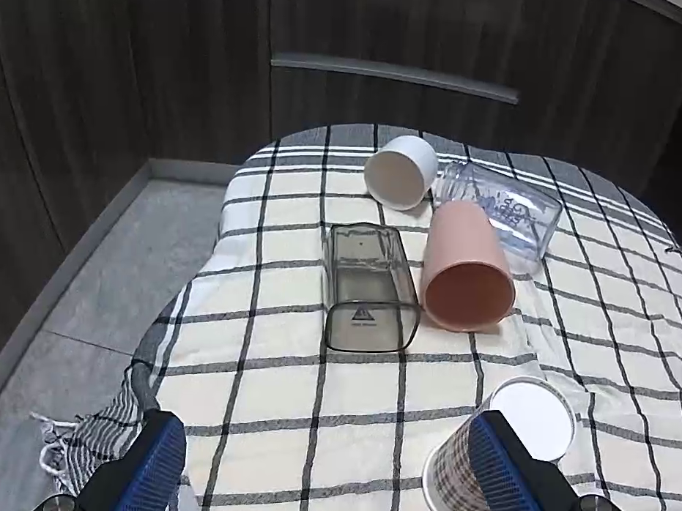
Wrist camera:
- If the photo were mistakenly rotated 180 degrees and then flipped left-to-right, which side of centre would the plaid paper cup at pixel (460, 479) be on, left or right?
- Right.
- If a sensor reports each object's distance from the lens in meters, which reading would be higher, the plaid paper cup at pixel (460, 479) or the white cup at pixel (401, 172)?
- The white cup.
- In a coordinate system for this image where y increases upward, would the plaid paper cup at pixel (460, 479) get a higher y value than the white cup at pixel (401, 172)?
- No.
